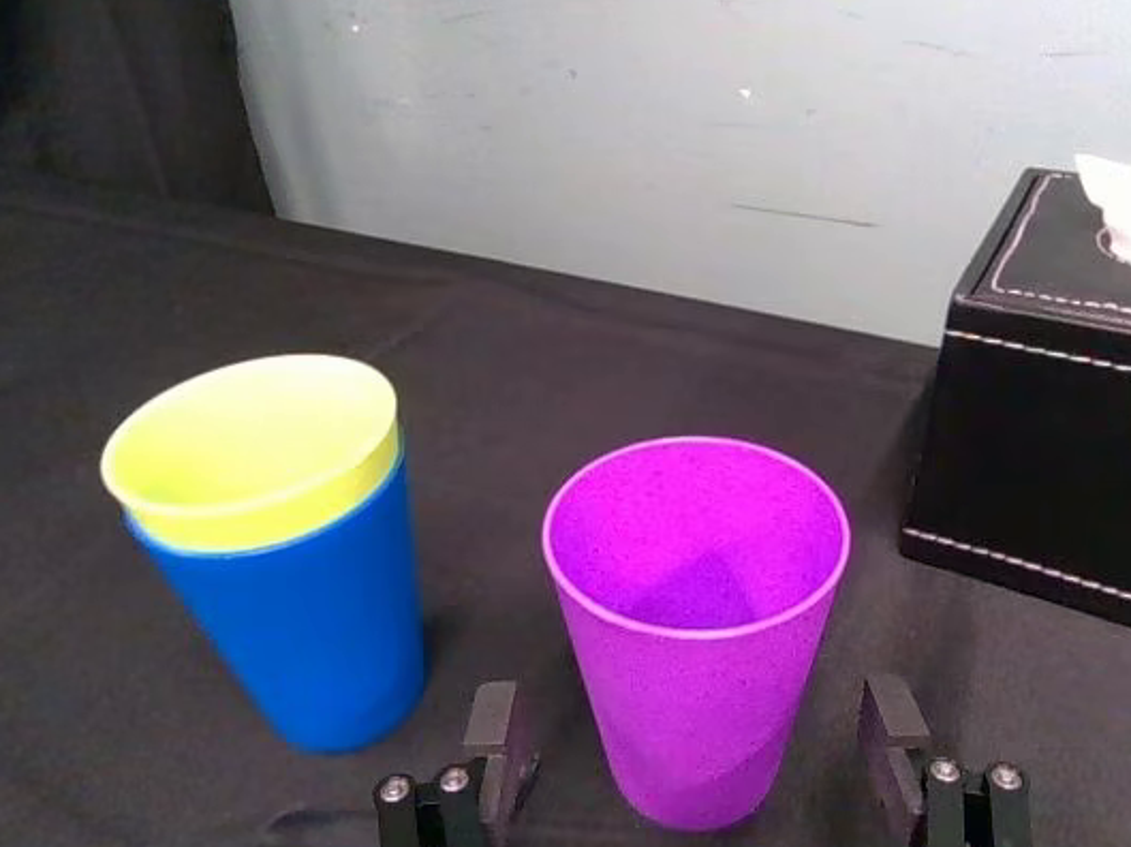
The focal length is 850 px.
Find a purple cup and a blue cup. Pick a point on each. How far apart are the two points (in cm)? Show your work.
Purple cup: at (693, 550), depth ≈ 21.8 cm
Blue cup: at (313, 614), depth ≈ 19.0 cm
Gap across the image ≈ 8.9 cm
Depth gap = 21.8 - 19.0 = 2.8 cm
Total distance = √(gap across the image² + depth gap²) = √(8.9² + 2.8²) = 9.3 cm
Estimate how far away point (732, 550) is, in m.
0.21
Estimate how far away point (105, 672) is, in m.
0.25
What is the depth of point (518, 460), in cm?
33.4
